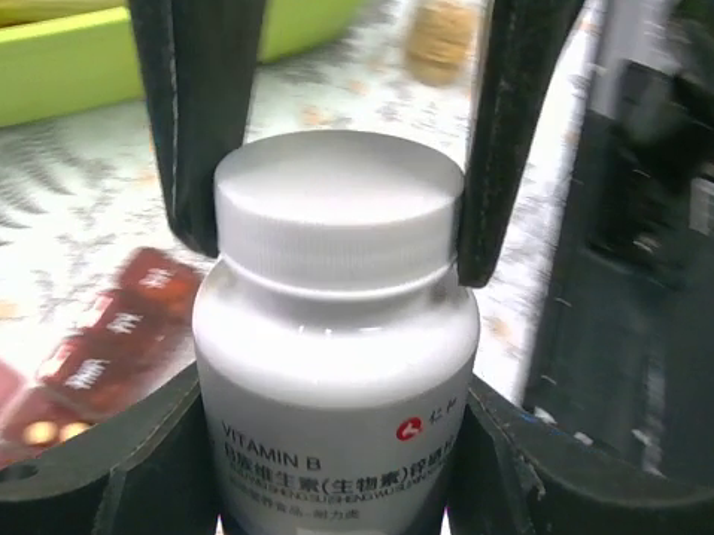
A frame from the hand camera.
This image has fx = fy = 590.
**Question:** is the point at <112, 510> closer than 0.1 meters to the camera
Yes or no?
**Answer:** Yes

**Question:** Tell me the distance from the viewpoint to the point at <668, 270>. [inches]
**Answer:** Approximately 15.0 inches.

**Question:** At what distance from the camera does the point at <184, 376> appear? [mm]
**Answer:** It's about 124 millimeters away.

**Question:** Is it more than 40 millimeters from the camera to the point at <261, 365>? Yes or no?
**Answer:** Yes

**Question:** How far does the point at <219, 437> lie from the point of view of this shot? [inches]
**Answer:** Approximately 3.9 inches.

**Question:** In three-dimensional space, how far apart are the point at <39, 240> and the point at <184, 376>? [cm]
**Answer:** About 23.5 centimeters apart.

